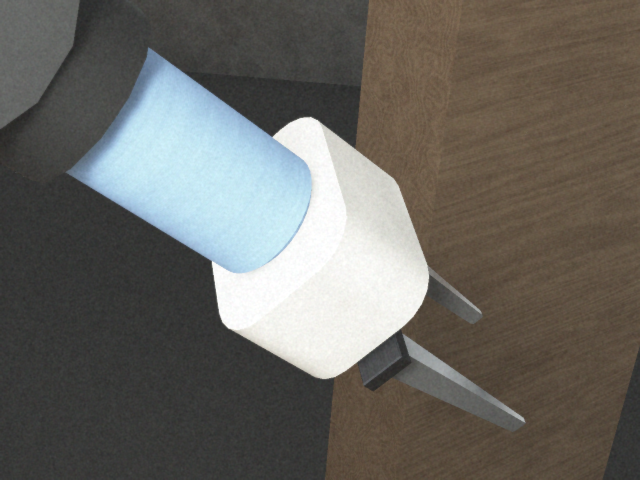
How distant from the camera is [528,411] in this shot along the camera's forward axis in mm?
1433

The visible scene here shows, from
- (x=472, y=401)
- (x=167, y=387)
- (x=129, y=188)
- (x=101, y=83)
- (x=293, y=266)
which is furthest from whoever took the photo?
(x=167, y=387)

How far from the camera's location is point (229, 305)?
36.1 cm

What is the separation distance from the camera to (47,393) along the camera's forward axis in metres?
1.939

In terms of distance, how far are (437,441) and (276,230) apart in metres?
1.041

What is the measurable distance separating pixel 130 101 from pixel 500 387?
111.7cm

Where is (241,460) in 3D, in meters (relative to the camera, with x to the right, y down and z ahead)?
(-0.133, 0.374, 1.826)

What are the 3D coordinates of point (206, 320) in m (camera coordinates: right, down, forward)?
(-0.227, 0.161, 2.156)

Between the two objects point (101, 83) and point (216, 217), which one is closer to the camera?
point (101, 83)

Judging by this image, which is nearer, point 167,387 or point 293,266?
point 293,266

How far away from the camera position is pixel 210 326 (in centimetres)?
214.0

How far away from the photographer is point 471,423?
1.367 m

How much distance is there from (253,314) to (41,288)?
194.5 centimetres

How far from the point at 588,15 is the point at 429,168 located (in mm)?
230

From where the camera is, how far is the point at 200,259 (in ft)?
7.688

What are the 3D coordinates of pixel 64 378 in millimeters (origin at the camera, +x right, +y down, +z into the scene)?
(-470, 255, 1977)

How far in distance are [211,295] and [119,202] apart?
1.908 m

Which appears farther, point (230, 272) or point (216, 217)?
point (230, 272)

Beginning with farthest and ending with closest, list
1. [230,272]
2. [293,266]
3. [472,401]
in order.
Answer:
[472,401], [230,272], [293,266]

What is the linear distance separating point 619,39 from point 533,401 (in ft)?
1.662

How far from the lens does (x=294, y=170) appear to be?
35.2 centimetres

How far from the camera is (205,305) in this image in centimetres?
220.0

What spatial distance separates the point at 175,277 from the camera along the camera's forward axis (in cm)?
227.8
